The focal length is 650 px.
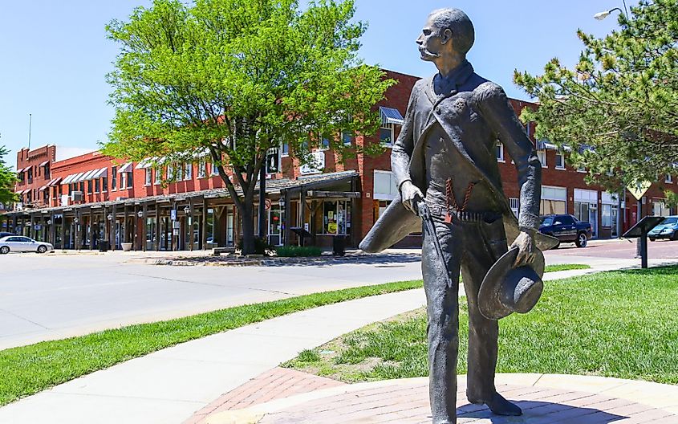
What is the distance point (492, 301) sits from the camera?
12.8ft

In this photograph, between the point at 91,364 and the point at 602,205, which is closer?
the point at 91,364

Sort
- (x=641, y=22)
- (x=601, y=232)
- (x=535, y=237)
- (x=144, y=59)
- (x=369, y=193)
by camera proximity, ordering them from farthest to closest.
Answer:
(x=601, y=232)
(x=369, y=193)
(x=144, y=59)
(x=641, y=22)
(x=535, y=237)

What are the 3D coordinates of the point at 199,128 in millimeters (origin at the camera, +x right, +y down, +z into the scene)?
(-5491, -3266, 25750)

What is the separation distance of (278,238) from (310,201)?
337 cm

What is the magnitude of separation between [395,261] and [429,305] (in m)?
20.1

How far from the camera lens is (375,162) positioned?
34.8 m

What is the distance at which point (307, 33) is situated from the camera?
27.2 meters

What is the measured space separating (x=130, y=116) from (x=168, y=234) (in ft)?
74.2

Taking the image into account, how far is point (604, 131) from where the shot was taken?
48.6 feet

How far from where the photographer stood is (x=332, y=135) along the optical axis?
88.0ft

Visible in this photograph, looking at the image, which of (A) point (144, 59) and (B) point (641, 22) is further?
(A) point (144, 59)

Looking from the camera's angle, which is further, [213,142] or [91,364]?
[213,142]

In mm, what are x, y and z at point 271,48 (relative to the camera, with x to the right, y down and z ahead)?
(-2596, -6290, 25219)

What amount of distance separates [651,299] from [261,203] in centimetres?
2042

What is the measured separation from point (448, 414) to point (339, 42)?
26.2 m

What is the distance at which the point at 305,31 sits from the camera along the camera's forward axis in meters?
27.1

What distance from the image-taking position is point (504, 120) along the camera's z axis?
4.11 meters

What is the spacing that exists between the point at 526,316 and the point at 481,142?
232 inches

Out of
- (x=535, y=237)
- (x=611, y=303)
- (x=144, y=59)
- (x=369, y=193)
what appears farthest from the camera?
(x=369, y=193)

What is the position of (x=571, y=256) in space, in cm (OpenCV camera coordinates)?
(914, 175, 2570)

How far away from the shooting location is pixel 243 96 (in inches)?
951

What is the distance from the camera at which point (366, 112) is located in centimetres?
2691
